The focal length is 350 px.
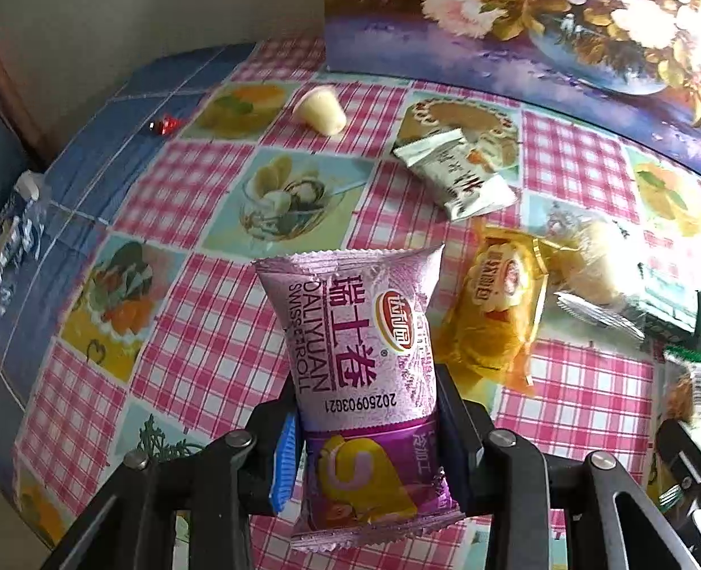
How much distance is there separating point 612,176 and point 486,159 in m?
0.14

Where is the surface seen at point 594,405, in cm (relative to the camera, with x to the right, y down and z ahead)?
(15.6, 7.8, 17.4)

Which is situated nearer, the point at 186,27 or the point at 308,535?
the point at 308,535

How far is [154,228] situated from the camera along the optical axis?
0.929 feet

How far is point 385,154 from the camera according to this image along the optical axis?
287mm

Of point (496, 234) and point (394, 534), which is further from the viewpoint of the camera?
point (496, 234)

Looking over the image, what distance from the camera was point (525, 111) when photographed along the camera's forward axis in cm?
30.3

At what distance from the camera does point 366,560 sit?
0.15 metres

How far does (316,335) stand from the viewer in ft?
0.31

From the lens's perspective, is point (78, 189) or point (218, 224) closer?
point (218, 224)

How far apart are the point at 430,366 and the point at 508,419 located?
124 millimetres

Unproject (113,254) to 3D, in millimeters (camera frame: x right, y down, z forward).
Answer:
(-228, -29, 277)

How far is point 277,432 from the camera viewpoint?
82 mm

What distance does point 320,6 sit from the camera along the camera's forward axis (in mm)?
380

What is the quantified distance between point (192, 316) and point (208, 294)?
0.02 m

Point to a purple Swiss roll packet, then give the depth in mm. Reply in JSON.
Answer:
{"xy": [363, 349], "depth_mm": 92}

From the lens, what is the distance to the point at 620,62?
222 mm

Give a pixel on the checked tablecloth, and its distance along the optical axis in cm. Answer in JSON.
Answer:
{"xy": [196, 353], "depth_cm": 22.3}

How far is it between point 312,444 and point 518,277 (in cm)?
14.1
